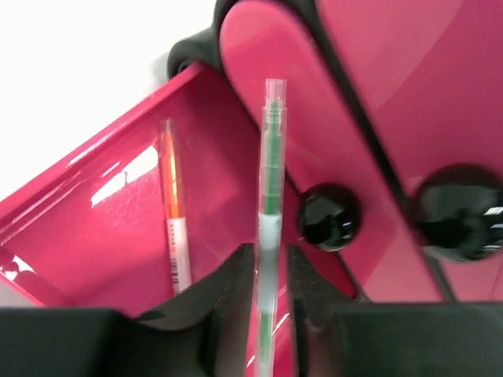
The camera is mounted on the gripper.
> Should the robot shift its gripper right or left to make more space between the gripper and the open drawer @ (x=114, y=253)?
Right.
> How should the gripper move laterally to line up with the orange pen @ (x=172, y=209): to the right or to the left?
Left.
